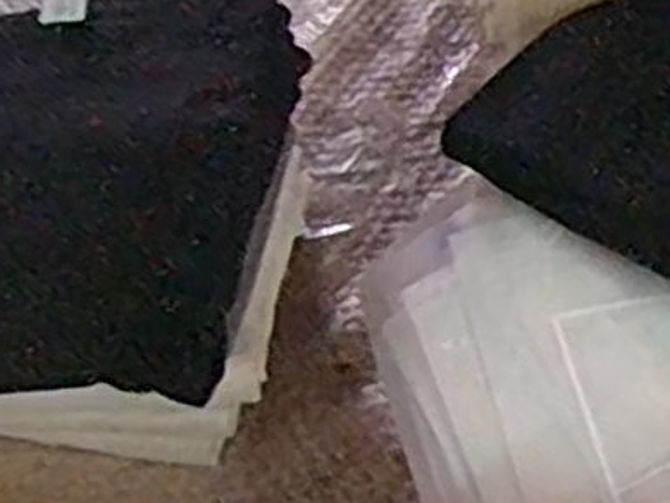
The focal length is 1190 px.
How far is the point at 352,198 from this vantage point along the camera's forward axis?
0.767 meters

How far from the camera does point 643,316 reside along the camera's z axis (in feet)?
1.759

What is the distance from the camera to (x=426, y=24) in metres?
0.885

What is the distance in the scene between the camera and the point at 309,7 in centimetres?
91.1

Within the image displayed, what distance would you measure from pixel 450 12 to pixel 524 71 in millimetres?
284

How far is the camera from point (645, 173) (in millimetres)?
566

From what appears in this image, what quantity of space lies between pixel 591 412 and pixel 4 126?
29.4cm

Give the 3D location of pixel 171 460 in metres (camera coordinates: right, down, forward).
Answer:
(-0.086, 0.111, 0.643)

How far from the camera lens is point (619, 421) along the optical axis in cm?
50.0

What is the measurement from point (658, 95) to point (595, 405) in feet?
0.556

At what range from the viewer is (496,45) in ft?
2.246

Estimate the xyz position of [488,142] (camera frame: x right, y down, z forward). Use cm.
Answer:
(7.8, -5.6, 59.8)

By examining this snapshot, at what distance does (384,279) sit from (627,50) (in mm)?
171

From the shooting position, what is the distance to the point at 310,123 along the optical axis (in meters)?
0.810

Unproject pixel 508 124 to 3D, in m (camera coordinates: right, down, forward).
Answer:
(0.088, -0.064, 0.598)

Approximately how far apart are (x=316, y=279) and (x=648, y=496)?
28.8 cm

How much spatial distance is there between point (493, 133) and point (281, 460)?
0.672 feet

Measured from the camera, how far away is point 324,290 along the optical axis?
27.88 inches
